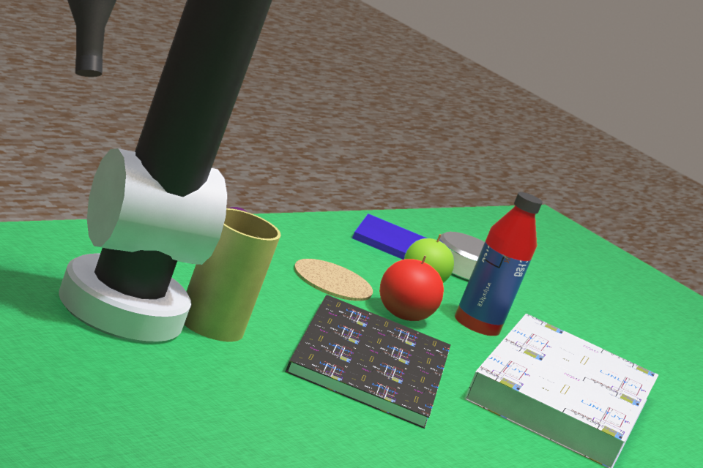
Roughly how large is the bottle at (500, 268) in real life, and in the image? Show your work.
True span ≈ 17.1 cm
Opposite edges: (474, 330), (531, 195)
Span in the image = sqrt((531 - 474)^2 + (330 - 195)^2) = 147 px
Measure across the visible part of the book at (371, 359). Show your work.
True span ≈ 14.7 cm
Opposite edges: (304, 333), (438, 386)
Span in the image = sqrt((438 - 304)^2 + (386 - 333)^2) = 144 px
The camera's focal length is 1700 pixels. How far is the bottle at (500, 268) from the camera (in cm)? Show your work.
Depth = focal length * true span / span in the image = 1700 * 17.1 / 147 = 197.8 cm
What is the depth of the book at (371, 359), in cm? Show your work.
Depth = focal length * true span / span in the image = 1700 * 14.7 / 144 = 173.5 cm
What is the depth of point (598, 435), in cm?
173.0
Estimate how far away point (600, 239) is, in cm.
252.8
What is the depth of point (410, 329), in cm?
185.9
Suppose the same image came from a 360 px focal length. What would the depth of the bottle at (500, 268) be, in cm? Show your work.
Depth = focal length * true span / span in the image = 360 * 17.1 / 147 = 41.9 cm
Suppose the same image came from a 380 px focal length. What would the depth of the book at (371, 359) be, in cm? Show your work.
Depth = focal length * true span / span in the image = 380 * 14.7 / 144 = 38.8 cm
